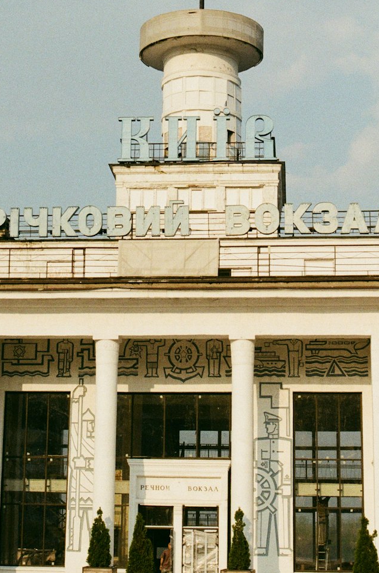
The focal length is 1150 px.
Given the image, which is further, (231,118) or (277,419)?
(231,118)

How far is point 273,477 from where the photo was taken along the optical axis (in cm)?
4003

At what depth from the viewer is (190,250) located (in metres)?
40.2

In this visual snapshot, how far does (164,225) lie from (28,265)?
240 inches

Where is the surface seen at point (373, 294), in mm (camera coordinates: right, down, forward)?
(5964, 257, 37369)

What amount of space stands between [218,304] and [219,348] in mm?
3274

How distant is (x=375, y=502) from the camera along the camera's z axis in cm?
3688

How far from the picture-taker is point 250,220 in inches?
1716

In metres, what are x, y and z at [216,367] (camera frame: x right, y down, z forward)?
(0.94, 2.86, 40.87)

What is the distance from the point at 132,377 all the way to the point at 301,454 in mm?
6489

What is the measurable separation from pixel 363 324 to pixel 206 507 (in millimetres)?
8274

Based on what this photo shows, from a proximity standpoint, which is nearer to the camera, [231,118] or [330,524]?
[330,524]

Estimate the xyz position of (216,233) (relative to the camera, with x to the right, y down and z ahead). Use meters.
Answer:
(1.09, -2.13, 46.10)

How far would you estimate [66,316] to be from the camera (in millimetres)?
38793

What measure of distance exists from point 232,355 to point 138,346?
4.55 m

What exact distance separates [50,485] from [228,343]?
26.1 ft

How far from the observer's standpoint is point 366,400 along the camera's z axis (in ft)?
131

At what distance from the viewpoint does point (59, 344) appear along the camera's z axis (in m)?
41.7

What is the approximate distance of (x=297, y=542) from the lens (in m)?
39.6

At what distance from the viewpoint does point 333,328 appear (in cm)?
3806
